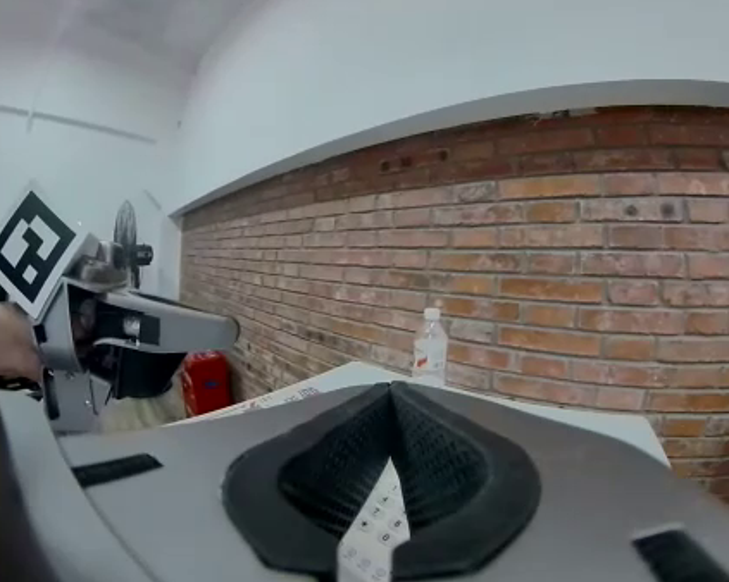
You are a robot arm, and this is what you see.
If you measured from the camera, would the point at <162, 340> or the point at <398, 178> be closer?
point at <162, 340>
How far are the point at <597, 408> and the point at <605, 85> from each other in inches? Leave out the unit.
26.8
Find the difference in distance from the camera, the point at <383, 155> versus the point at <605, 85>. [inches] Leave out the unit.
18.8
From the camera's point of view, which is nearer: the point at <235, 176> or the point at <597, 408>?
point at <597, 408>
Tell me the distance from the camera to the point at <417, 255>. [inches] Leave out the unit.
27.6
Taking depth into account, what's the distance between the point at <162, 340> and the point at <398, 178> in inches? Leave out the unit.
28.3
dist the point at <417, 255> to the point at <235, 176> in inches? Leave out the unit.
38.6
